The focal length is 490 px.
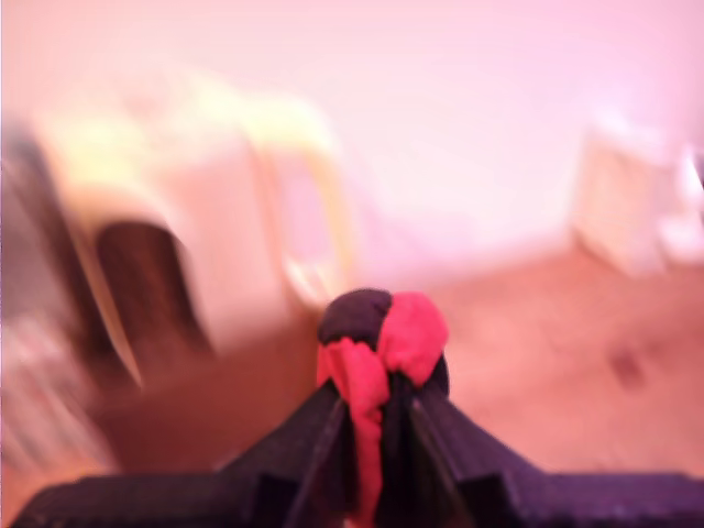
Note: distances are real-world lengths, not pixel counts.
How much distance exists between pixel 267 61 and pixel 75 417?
337 millimetres

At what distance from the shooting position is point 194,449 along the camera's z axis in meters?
0.410

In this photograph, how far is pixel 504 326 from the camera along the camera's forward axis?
0.616 metres

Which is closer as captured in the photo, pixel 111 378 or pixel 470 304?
pixel 111 378

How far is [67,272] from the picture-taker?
0.416 meters

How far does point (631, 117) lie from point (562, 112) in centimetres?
9.0

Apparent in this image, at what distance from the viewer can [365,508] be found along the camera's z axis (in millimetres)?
102

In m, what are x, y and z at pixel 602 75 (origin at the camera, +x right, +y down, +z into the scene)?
(0.254, -0.199, 0.514)

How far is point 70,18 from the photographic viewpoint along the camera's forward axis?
1.234 ft

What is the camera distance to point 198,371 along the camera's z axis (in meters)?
0.420

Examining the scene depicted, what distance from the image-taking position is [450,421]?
0.094 meters

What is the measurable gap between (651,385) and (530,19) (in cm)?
40.4

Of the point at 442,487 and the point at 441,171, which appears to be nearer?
the point at 442,487

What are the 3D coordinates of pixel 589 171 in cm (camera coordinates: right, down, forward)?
(26.4, -11.0, 56.5)

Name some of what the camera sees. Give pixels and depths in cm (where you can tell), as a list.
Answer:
- footbag (385, 330)
- kettle (220, 253): 38.8 cm

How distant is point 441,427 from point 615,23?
54.2 cm

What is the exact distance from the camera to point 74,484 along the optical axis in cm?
5.6

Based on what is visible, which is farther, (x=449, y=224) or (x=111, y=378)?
(x=449, y=224)
